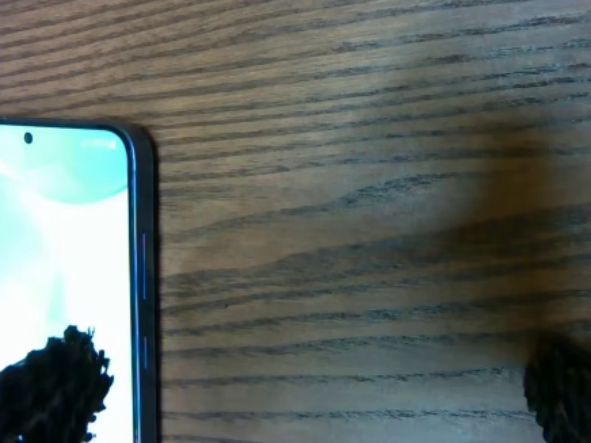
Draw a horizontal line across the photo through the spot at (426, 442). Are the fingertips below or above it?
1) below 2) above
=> 2
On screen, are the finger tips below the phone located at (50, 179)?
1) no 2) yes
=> 2
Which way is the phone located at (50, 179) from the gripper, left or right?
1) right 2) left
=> 2
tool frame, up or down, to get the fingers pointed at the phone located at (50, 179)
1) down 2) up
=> 2
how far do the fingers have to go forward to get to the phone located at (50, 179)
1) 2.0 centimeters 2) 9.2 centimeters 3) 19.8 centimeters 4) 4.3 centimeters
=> 4
